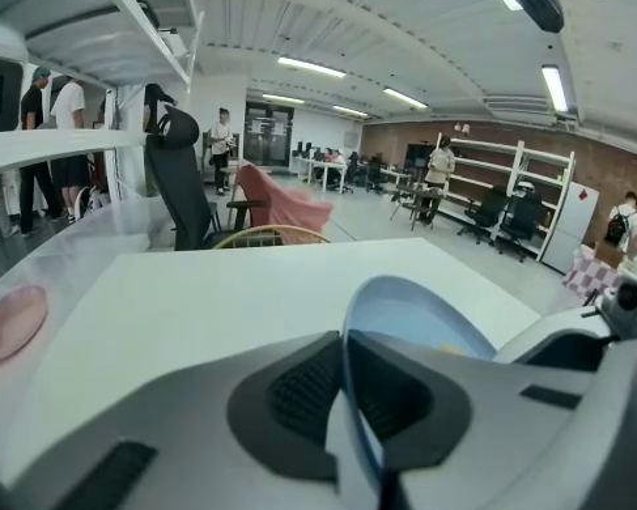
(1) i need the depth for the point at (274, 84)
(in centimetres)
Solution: 417.8cm.
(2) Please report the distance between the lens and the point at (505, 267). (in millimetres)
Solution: 2154mm, roughly.
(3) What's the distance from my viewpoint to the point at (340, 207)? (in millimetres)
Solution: Around 3686mm.
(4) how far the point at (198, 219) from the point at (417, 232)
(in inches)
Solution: The distance is about 118.6in.
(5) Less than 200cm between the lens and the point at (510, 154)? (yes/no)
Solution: No
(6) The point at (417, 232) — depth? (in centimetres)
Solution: The point at (417, 232) sits about 295.8cm away.
